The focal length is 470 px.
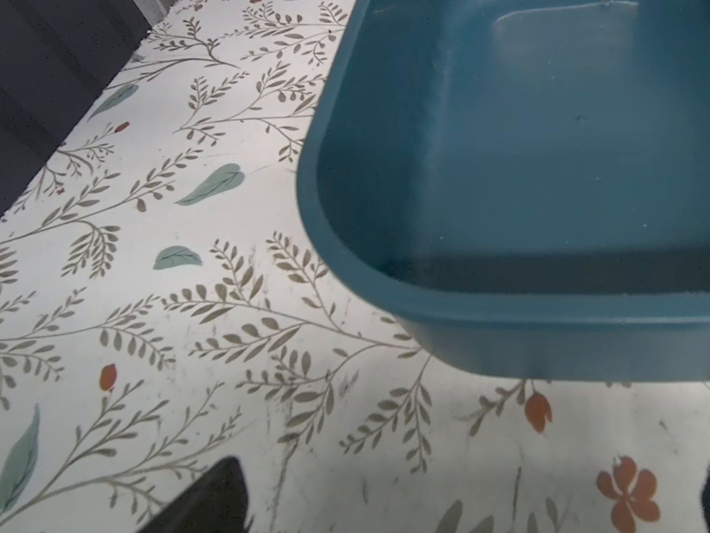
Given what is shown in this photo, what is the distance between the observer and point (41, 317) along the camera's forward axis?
0.232 metres

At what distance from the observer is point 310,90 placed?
0.860 feet

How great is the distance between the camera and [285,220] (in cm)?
21.5

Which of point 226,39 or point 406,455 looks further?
point 226,39

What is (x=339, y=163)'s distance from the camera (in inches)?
5.40

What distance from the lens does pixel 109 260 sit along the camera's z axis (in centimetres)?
23.7

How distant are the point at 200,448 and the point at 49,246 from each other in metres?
0.136

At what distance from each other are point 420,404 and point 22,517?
12.7 cm

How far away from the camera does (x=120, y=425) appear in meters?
0.189

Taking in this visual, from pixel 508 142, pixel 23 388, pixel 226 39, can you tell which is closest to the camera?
pixel 508 142

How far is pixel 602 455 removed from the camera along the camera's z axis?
0.125m

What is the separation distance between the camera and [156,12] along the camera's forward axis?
0.433 metres

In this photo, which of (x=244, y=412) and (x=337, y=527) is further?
(x=244, y=412)

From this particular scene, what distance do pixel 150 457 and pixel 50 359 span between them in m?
0.067

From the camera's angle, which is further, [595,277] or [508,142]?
[508,142]

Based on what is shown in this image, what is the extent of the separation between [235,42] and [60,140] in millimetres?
140

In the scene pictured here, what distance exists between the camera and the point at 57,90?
0.371m

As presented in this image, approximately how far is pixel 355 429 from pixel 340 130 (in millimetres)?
86

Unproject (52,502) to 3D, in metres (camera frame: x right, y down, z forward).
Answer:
(-0.089, 0.067, 0.183)

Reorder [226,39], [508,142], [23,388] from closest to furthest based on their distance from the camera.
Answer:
[508,142] < [23,388] < [226,39]

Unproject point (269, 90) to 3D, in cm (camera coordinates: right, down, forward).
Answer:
(-4.4, -9.3, 27.4)

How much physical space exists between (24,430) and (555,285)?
7.49 inches

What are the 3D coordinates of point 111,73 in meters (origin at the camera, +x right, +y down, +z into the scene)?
(-0.178, -0.142, 0.407)
